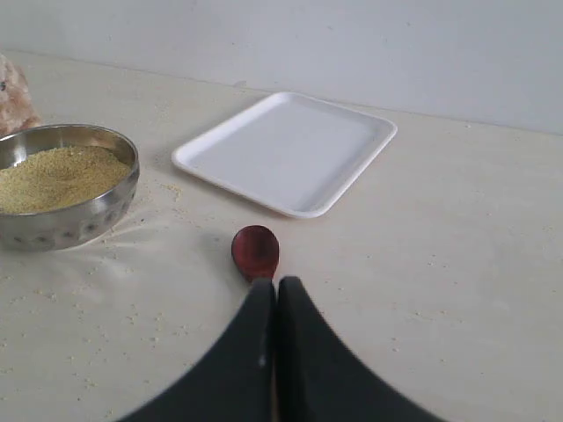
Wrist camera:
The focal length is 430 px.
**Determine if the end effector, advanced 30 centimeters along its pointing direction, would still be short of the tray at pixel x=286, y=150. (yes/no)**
yes

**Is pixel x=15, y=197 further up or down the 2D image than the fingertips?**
up

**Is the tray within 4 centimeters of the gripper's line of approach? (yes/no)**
no

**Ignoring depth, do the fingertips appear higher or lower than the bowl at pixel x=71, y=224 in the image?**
lower

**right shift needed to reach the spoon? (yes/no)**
no

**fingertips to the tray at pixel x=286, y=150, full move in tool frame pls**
1.3 centimeters to the right, 6.7 centimeters down, 42.2 centimeters forward

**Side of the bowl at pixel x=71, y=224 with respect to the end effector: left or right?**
left

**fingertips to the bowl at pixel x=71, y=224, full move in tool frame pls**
15.3 centimeters to the left, 6.5 centimeters down, 19.9 centimeters forward

